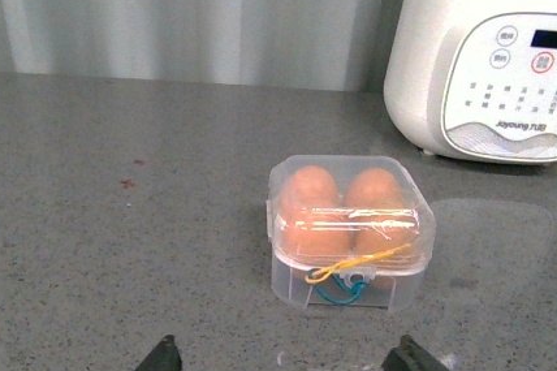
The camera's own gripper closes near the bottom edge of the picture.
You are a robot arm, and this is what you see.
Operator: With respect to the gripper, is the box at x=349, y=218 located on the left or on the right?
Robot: Aligning the TCP with the box at x=349, y=218 requires a shift to the right.
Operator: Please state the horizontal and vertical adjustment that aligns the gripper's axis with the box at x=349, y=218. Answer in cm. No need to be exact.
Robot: To center the box at x=349, y=218 on the tool axis, the gripper moves 6 centimetres to the right and 7 centimetres down.
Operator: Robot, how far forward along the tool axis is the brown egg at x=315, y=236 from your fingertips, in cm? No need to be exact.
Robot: Along the tool axis, the brown egg at x=315, y=236 sits beyond the tool tip by 19 centimetres.
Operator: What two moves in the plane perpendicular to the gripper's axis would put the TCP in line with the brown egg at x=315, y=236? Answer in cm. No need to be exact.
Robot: Aligning the claw with the brown egg at x=315, y=236 in gripper coordinates takes 4 centimetres to the right and 8 centimetres down.
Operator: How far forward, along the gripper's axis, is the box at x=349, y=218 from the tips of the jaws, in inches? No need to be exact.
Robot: The forward offset of the box at x=349, y=218 from the gripper's fingertips along the gripper's axis is 8 inches.
